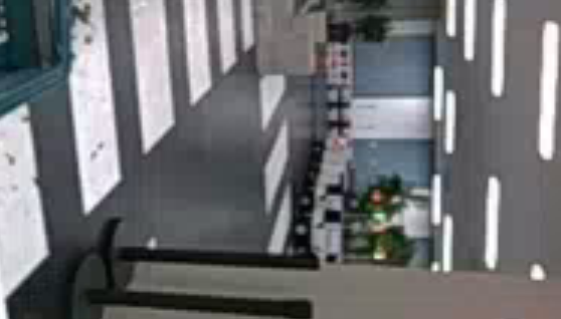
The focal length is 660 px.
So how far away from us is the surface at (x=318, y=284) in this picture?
10.0 feet
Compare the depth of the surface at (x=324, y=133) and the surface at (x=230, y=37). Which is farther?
the surface at (x=324, y=133)
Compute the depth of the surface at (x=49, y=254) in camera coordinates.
7.5 feet
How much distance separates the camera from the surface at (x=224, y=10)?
16.4 feet
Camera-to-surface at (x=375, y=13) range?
44.2 feet
